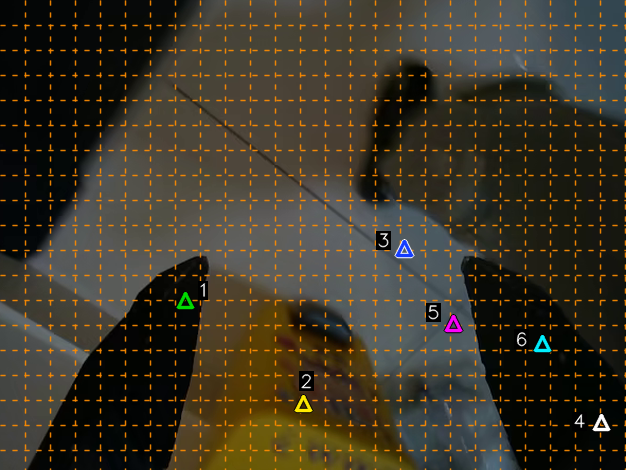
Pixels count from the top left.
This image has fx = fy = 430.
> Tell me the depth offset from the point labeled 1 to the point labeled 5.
603 mm
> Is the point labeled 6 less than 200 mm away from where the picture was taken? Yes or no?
yes
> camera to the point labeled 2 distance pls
470 mm
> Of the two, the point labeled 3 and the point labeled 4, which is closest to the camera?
the point labeled 4
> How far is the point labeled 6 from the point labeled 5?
662 mm
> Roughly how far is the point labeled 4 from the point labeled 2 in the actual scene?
438 mm
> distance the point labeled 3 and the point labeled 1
578 mm
